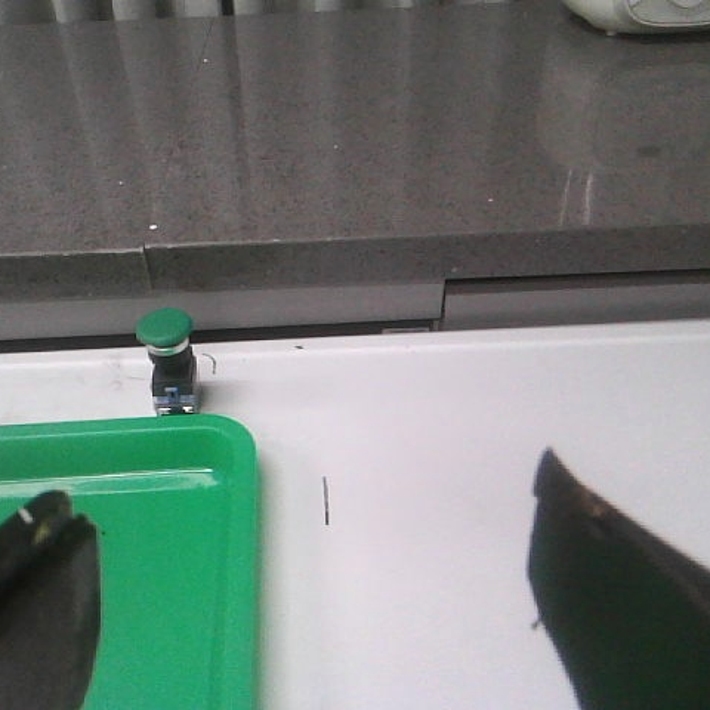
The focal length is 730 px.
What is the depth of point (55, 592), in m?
0.102
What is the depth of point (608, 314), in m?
0.596
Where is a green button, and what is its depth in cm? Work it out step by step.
Location: (167, 326)
Edge pixels: (136, 327), (193, 327)
Apparent span = 193 - 136 = 57 px
True span ≈ 3.7 cm
Distance from the camera = focal length · true span / apparent span = 730 · 3.7 / 57 = 47.4 cm
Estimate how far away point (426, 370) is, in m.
0.557
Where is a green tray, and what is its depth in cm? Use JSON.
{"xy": [167, 484], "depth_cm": 47.6}
